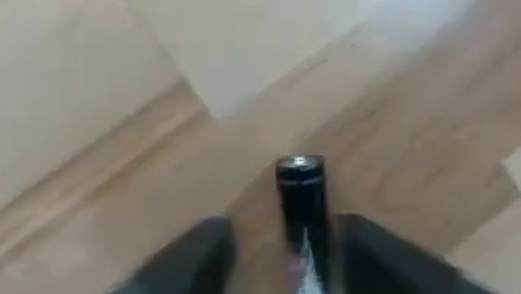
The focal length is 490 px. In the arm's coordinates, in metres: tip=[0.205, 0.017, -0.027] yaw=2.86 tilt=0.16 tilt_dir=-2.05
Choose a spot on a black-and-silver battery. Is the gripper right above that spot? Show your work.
Black-and-silver battery: at (303, 240)
Going straight down, the gripper lands at: (287, 238)
Offset right in the picture ≈ 0.002 m
Offset up in the picture ≈ 0.004 m
Picture right, in the arm's axes = (cos(yaw), sin(yaw)) = (cos(2.86), sin(2.86)) = (-0.961, 0.278)
Picture up, in the arm's axes = (-sin(yaw), cos(yaw)) = (-0.278, -0.961)
Move = offset right × picture right + offset up × picture up = 0.002 × (-0.961, 0.278) + 0.004 × (-0.278, -0.961) = (-0.003, -0.003) m
Goal = tip + move = (0.205, 0.017) + (-0.003, -0.003) = (0.202, 0.014) m
Length of the move = √((-0.003)² + (-0.003)²) = 0.004 m
Lined up (within 0.02 m)? 0.004 < 0.02, so yes
